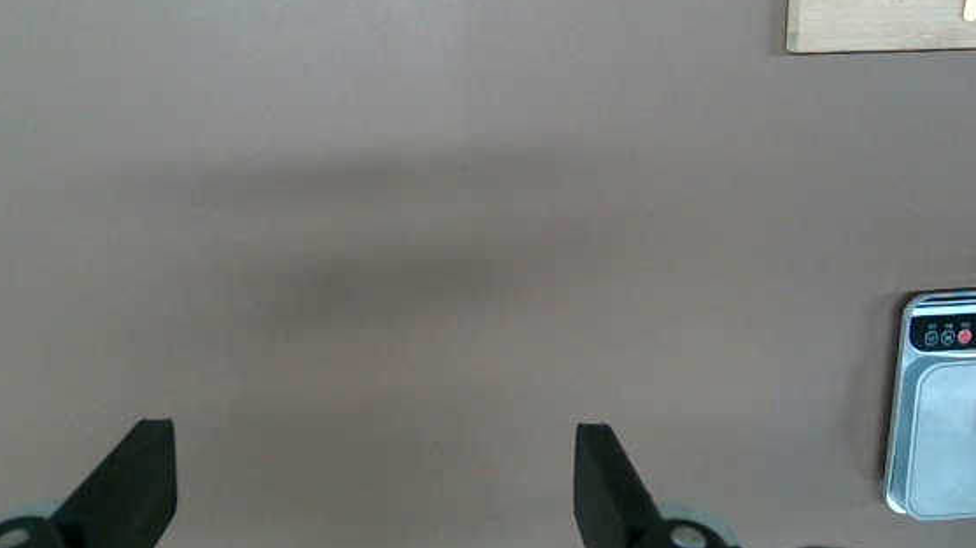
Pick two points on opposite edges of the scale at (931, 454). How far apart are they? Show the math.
Real size ≈ 19.7 cm
Edge pixels: (930, 293), (930, 519)
Size in pixels = 519 - 293 = 226 px
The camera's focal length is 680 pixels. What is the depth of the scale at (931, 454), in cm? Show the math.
Distance = focal length · real size / size in pixels = 680 · 19.7 / 226 = 59.3 cm
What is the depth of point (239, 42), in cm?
49.1
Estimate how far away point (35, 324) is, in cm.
52.0
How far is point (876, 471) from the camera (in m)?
0.599
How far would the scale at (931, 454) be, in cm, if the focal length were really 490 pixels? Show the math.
Distance = focal length · real size / size in pixels = 490 · 19.7 / 226 = 42.7 cm
